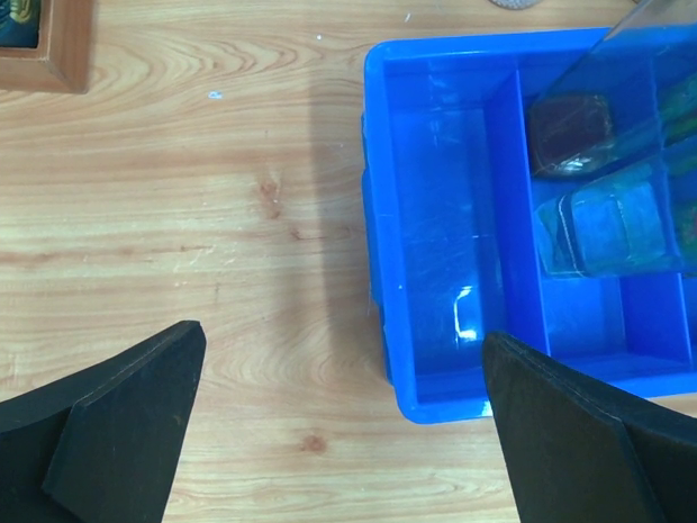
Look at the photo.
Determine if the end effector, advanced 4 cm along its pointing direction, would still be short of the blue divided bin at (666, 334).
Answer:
Yep
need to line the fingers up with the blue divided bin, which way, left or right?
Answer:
Right
